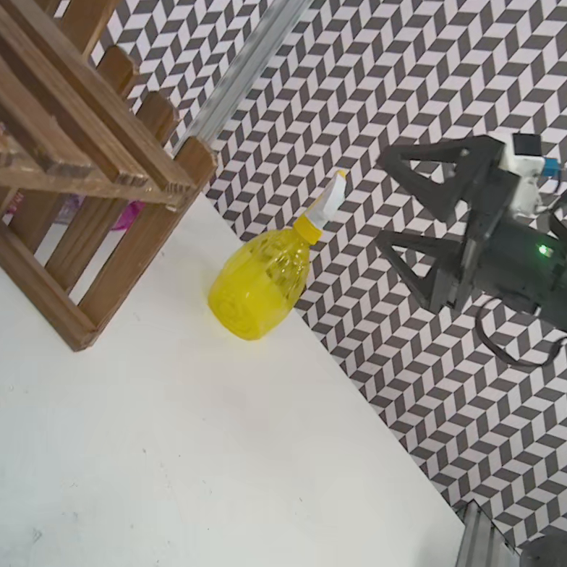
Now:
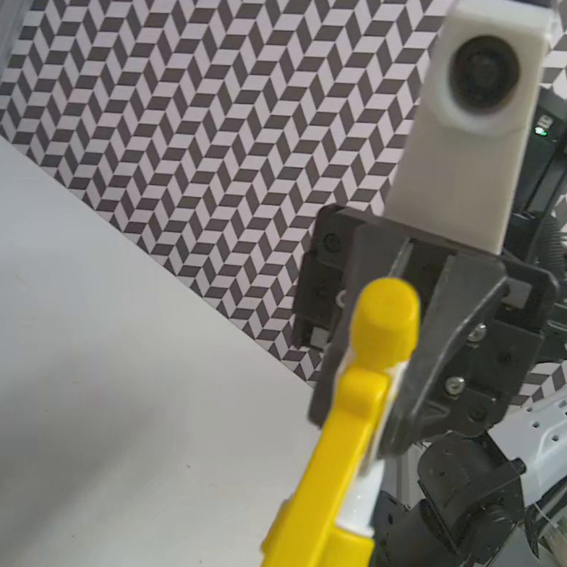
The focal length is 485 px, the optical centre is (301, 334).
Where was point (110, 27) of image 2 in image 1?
[304, 118]
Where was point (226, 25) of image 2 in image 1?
[400, 128]
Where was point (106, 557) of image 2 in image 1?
[231, 562]
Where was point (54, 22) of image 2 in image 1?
[261, 109]
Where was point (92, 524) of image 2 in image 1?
[223, 530]
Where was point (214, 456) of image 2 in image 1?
[325, 506]
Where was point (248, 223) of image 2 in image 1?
[386, 301]
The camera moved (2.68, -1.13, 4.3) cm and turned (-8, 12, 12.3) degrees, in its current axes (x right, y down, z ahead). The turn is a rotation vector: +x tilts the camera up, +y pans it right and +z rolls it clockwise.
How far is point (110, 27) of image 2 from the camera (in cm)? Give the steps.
Same point in image 1: (304, 118)
Lens distortion: small, but non-square pixels can throw off triangulation
Depth by eye ≈ 64.7 cm
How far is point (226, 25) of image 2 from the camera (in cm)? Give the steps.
Same point in image 1: (400, 128)
Lens distortion: small, but non-square pixels can throw off triangulation
Depth by eye ≈ 62.9 cm
